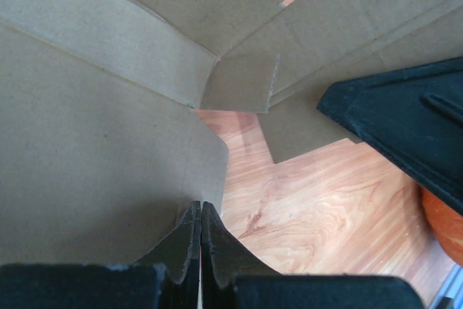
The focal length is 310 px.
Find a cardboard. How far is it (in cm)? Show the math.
Pixel: (240, 86)
Opposite edges: (237, 110), (241, 56)
Apparent span = √((241 - 237)² + (110 - 56)²) = 54 px
Actual span ≈ 2.5 cm
Depth = focal length × actual span / apparent span = 310 × 2.5 / 54 = 14.4 cm
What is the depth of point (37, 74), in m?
0.108
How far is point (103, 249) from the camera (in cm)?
12.3
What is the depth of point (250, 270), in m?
0.074
